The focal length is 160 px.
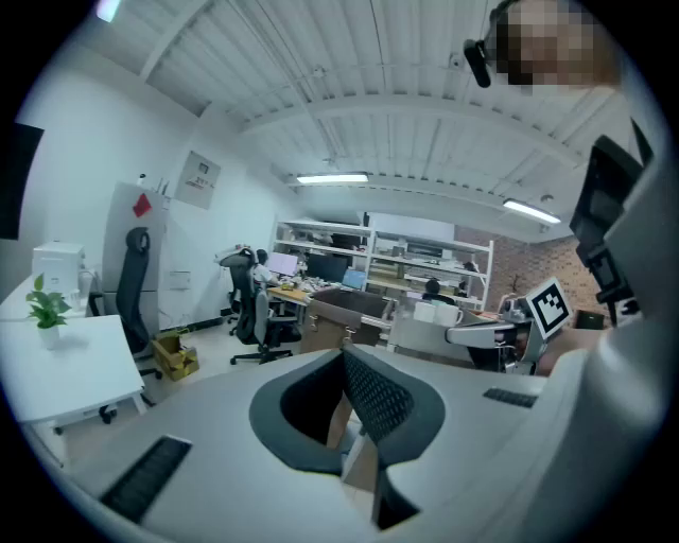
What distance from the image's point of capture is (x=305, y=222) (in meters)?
2.92

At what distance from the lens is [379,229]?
2.50m

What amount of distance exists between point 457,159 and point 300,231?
316.1 centimetres

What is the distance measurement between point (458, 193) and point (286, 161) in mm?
3085

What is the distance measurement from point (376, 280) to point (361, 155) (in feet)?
6.37

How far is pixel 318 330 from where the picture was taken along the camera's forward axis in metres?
0.53

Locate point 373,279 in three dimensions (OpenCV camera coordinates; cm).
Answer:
(49.0, 18.4, 246.9)

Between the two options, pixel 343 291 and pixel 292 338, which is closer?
pixel 343 291

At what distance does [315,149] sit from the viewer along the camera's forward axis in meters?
2.11

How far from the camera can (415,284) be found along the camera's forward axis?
224.0 centimetres

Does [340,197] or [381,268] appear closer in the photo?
[381,268]

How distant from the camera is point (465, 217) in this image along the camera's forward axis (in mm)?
2638

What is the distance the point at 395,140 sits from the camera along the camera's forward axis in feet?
5.45

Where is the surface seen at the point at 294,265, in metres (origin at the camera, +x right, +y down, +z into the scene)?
(-0.787, -0.034, 2.543)

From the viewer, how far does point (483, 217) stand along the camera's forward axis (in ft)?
8.20

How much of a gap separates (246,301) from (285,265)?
4.656 feet
